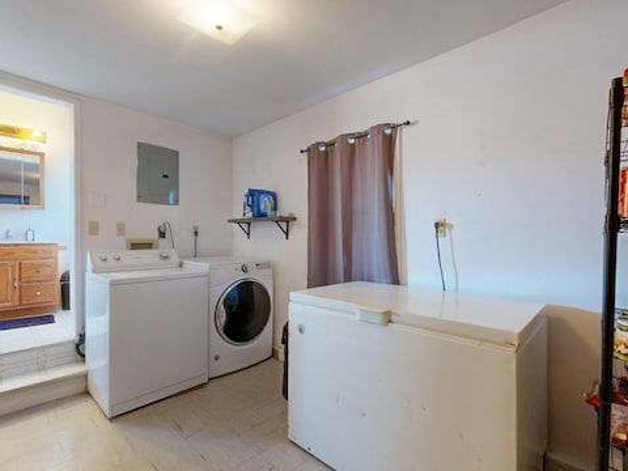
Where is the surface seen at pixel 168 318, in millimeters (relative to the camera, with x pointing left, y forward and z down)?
(997, 2208, 570)

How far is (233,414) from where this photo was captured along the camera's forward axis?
201 cm

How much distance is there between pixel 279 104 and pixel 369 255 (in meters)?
1.44

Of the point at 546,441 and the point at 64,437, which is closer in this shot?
the point at 546,441

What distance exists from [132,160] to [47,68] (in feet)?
2.69

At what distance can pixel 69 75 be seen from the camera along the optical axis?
218cm

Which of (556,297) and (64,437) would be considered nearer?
(556,297)

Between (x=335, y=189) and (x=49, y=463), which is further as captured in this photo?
(x=335, y=189)

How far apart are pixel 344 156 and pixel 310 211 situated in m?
0.52

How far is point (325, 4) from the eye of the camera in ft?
4.76

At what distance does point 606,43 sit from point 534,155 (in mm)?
503

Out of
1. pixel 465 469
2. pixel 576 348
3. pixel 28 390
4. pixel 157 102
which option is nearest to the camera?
pixel 465 469

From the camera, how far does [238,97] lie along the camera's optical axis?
2.46 m

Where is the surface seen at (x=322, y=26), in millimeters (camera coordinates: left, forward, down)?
(-47, 1609, -1067)

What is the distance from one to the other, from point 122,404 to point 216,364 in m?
0.65

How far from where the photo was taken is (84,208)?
2.53 m

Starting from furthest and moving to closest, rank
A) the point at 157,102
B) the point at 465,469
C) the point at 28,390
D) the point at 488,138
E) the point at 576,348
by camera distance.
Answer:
1. the point at 157,102
2. the point at 28,390
3. the point at 488,138
4. the point at 576,348
5. the point at 465,469

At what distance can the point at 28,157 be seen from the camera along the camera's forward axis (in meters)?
3.81

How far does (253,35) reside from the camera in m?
1.70

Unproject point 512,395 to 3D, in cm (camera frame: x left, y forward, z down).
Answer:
(-63, 98, 51)

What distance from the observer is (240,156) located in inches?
133

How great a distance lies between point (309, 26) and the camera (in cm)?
161

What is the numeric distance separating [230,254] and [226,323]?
1032 millimetres
